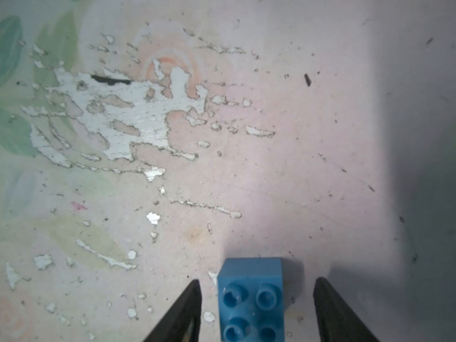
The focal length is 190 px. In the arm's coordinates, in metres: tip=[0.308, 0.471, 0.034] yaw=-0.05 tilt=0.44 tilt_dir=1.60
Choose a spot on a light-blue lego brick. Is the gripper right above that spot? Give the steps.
Light-blue lego brick: pixel (251, 298)
Spot straight below the gripper: (255, 286)
Gap right in the image ~ -0.002 m
Gap up in the image ~ -0.003 m
Image right, in the arm's axes = (cos(yaw), sin(yaw)) = (cos(-0.05), sin(-0.05)) = (0.999, -0.050)
Image up, in the arm's axes = (-sin(yaw), cos(yaw)) = (0.050, 0.999)
Move = gap right * image right + gap up * image up = -0.002 * (0.999, -0.050) + (-0.003) * (0.050, 0.999) = (-0.002, -0.003) m
Target = tip + move = (0.308, 0.471) + (-0.002, -0.003) = (0.306, 0.468) m
Distance to move = sqrt((-0.002)**2 + (-0.003)**2) = 0.004 m
Lined up (within 0.02 m)? 0.004 < 0.02, so yes
